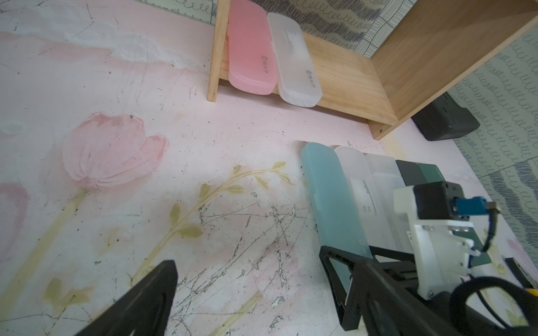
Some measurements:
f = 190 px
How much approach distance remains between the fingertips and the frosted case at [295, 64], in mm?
302 mm
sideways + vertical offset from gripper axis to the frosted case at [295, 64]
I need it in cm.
Right: 5 cm / up: 8 cm
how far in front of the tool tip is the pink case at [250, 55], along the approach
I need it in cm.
27 cm
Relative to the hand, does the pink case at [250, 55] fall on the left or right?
Left
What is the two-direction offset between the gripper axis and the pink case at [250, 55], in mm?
Left: 23 mm / up: 97 mm
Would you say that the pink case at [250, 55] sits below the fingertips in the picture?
No
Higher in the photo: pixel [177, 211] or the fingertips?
Pixel [177, 211]
